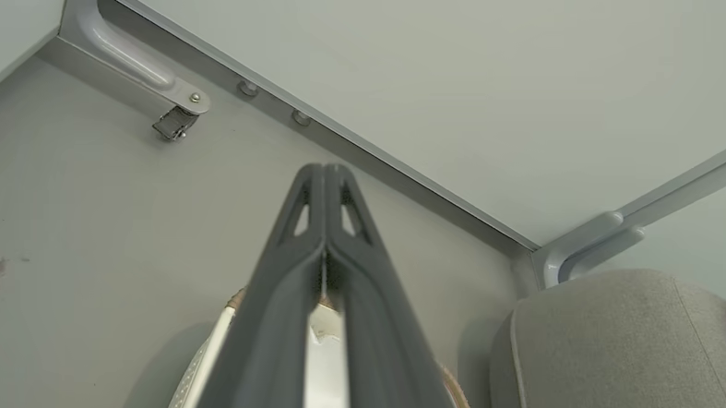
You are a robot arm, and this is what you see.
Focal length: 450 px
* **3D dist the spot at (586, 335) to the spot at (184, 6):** 27.9 inches
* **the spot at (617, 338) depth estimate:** 22.9 inches
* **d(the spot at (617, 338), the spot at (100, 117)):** 28.3 inches
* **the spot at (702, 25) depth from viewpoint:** 24.1 inches
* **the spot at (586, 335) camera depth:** 24.0 inches
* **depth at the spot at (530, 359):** 25.8 inches
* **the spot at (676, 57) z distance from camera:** 25.6 inches
